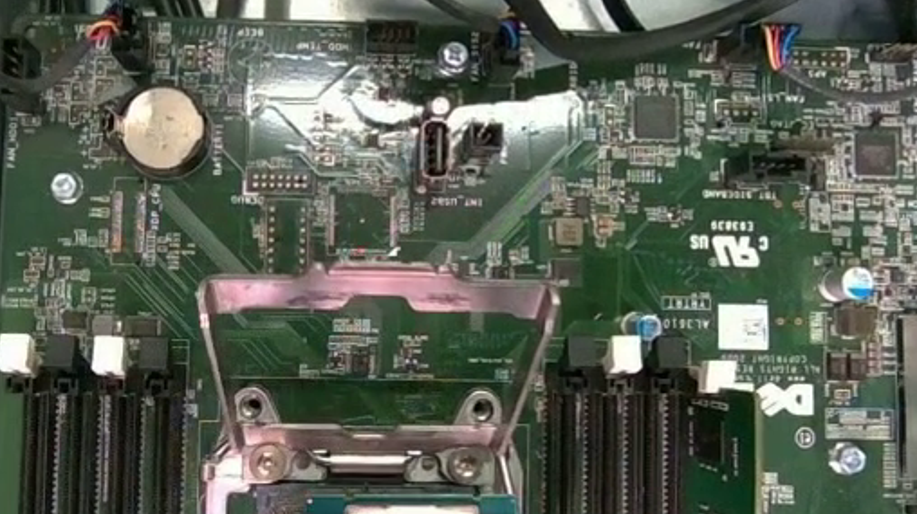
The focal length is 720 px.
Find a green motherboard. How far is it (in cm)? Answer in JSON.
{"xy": [690, 193], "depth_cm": 18.2}
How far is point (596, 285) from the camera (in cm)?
17.9
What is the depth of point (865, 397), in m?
0.180
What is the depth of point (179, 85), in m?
0.178
